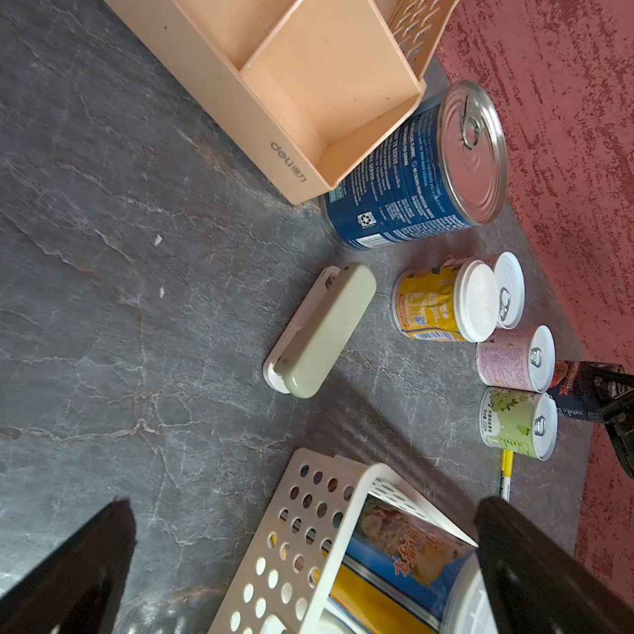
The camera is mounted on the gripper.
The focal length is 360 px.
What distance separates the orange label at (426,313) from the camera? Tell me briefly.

The distance from the camera to the orange label at (426,313) is 319 millimeters.

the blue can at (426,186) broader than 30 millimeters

yes

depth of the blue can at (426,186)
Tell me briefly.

The blue can at (426,186) has a depth from the camera of 221 millimeters.

